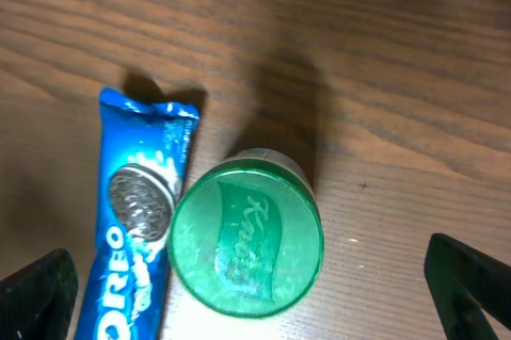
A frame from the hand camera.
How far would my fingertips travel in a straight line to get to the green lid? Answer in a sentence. I'd put it at 4.6cm.
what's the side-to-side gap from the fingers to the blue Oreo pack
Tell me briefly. Estimate: 5.5cm to the left.
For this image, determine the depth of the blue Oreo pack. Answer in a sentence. The depth is 20.5cm.
